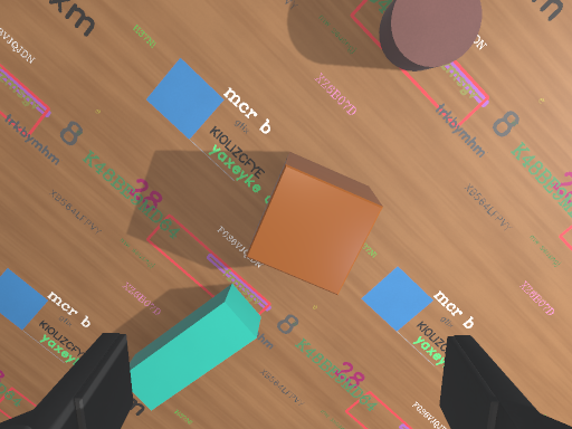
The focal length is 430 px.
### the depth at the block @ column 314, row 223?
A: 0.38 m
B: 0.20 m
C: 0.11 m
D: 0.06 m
B

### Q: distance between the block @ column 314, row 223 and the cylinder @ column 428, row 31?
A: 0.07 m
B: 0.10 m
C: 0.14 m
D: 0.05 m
B

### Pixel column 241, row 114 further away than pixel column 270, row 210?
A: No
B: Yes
B

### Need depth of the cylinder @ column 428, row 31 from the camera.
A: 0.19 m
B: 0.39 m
A

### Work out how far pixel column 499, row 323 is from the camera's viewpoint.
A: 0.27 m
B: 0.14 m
A

